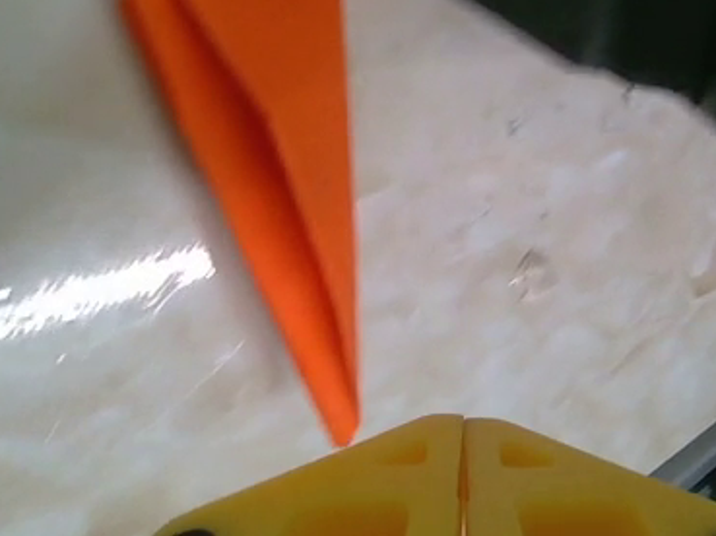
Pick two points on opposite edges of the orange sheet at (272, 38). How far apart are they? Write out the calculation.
Physical size: about 3.4 cm
Endpoints: (157, 80), (340, 15)
Size in the image = sqrt((340 - 157)^2 + (80 - 15)^2) = 194 px
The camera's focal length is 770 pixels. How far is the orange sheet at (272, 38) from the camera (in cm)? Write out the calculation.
Depth = focal length * physical size / size in the image = 770 * 3.4 / 194 = 13.5 cm
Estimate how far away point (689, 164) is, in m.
0.243
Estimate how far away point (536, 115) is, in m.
0.187
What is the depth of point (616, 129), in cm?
21.1
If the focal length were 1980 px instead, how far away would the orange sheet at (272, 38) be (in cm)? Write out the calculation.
Depth = focal length * physical size / size in the image = 1980 * 3.4 / 194 = 34.7 cm
